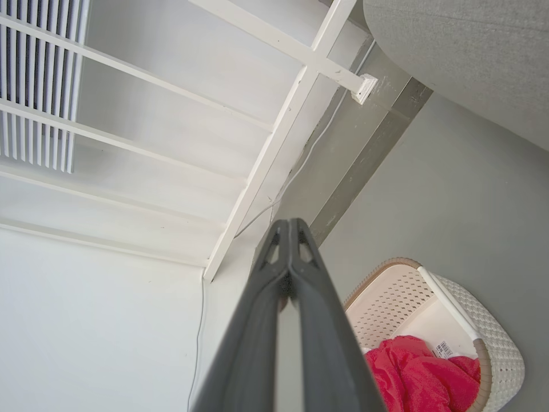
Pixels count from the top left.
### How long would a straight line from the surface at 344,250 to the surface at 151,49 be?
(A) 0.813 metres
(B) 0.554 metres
A

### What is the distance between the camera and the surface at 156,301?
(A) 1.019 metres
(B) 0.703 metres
A

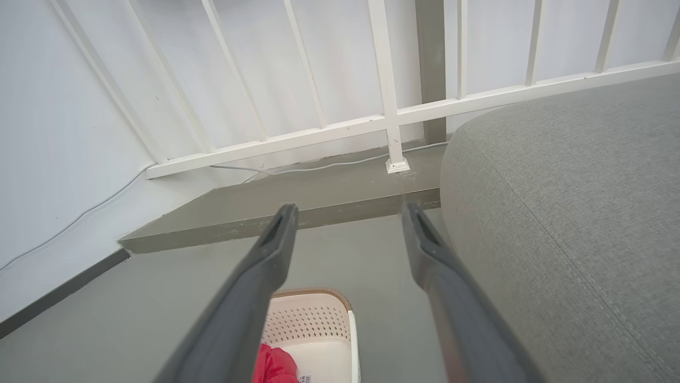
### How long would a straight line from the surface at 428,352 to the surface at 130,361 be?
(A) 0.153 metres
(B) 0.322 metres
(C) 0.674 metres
C

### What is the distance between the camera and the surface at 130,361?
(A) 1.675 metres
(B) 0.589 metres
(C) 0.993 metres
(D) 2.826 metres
B

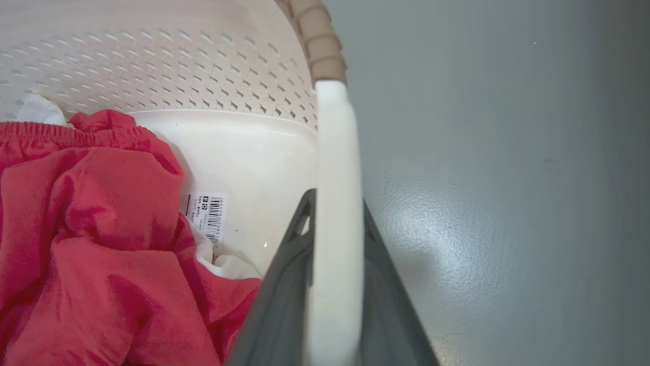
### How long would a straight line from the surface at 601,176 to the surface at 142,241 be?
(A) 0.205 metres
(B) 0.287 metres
B

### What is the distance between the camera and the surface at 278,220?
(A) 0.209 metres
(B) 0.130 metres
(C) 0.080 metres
A

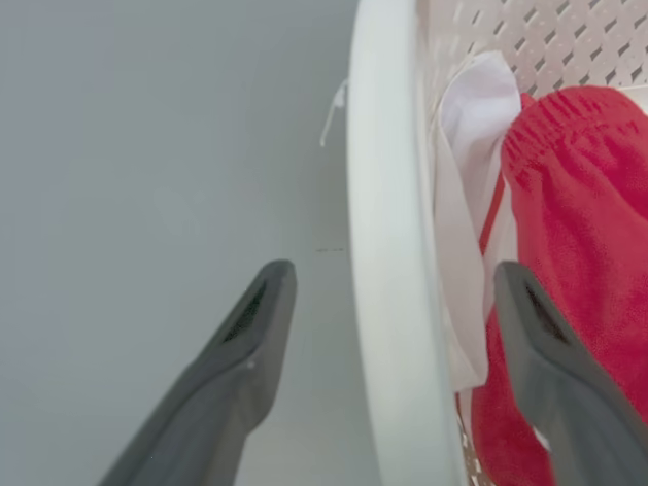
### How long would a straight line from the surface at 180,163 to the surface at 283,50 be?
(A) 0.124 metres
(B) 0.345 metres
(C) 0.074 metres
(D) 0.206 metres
C

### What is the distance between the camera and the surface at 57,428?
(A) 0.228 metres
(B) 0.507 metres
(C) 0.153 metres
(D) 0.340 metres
A

